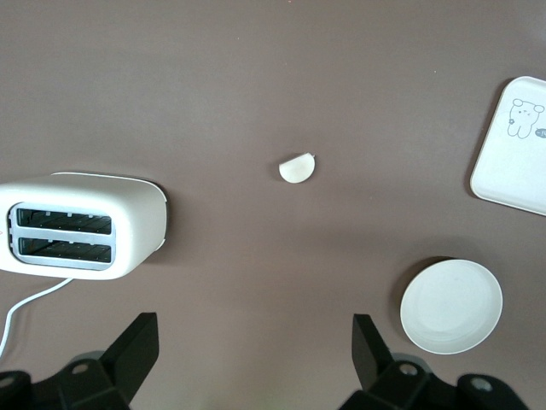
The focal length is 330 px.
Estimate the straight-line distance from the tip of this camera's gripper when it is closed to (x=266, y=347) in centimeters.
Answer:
54.8

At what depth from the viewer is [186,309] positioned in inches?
25.55

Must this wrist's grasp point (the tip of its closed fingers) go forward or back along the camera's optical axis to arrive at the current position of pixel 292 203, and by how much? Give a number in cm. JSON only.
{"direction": "forward", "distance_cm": 45.0}

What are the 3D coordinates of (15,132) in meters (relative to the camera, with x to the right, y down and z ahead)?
(-0.460, -0.134, 0.580)

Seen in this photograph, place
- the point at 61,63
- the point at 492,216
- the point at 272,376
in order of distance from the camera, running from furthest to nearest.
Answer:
the point at 272,376 → the point at 492,216 → the point at 61,63

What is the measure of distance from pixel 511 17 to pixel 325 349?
2.267 ft

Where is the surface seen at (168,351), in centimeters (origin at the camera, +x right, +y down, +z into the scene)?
(-21.7, 28.9, 66.5)

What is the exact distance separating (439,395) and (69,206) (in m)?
0.495

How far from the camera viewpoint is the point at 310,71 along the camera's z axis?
0.571 m

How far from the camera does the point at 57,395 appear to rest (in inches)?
3.85

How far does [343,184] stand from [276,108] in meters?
0.182

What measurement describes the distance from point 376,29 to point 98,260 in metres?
0.583

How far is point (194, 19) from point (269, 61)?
14.3 cm

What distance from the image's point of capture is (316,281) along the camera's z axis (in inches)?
25.34

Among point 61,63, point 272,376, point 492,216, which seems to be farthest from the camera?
point 272,376

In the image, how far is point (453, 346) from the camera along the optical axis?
0.663 m

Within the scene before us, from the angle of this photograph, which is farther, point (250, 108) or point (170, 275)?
point (170, 275)

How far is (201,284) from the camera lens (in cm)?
64.0

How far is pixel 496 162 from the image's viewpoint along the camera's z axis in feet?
1.969

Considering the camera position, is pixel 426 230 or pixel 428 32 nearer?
pixel 428 32

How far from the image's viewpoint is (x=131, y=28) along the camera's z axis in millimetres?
552

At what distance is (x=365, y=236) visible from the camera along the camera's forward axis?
24.74 inches

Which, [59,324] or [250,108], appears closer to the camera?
[250,108]

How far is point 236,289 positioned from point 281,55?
0.434 meters

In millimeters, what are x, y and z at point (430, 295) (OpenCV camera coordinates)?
(307, 173, 652)

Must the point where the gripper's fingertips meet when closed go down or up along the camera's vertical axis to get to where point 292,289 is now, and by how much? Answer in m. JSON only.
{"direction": "down", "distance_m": 0.094}

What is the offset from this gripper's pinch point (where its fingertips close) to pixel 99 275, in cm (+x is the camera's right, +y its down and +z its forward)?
(-24.7, 3.5, 31.6)
